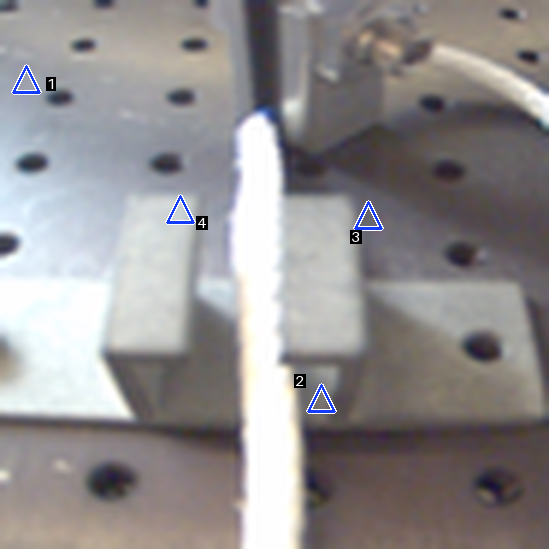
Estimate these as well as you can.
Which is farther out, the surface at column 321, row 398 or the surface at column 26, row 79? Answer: The surface at column 26, row 79
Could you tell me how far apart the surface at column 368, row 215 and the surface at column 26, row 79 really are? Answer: 84mm
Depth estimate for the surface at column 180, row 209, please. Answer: 97mm
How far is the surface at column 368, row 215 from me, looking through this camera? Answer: 133mm
